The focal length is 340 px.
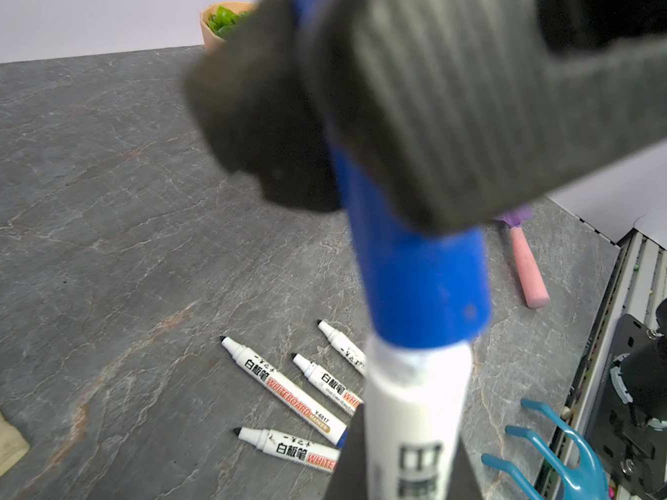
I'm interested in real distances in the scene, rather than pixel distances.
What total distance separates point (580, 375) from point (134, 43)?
2.357 ft

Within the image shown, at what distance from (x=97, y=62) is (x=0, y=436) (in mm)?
448

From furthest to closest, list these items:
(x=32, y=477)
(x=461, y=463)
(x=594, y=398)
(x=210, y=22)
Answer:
(x=210, y=22), (x=594, y=398), (x=32, y=477), (x=461, y=463)

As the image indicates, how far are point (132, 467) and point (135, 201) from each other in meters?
0.227

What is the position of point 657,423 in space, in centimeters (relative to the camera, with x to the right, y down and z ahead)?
(31.0, 15.7, 28.0)

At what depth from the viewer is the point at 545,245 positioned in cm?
43.3

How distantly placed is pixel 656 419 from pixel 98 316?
1.630ft

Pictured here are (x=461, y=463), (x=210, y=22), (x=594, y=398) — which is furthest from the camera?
(x=210, y=22)

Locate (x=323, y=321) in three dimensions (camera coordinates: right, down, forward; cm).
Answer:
(-0.6, 5.9, 31.3)

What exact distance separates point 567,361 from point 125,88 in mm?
621

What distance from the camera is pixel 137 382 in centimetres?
27.7

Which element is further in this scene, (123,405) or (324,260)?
(324,260)

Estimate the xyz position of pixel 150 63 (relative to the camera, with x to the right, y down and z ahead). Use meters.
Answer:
(-0.258, -0.254, 0.530)

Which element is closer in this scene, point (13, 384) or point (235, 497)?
point (235, 497)

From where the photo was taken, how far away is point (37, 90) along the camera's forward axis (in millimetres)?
452

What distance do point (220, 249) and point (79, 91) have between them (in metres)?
0.288

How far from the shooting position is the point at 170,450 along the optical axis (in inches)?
10.00

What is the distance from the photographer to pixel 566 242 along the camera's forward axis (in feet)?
1.462

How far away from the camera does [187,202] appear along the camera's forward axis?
1.259 feet

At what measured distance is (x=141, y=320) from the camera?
0.304 m

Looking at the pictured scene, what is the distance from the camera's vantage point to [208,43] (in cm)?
37.2

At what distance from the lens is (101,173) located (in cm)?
39.0

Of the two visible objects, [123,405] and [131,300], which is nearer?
[123,405]
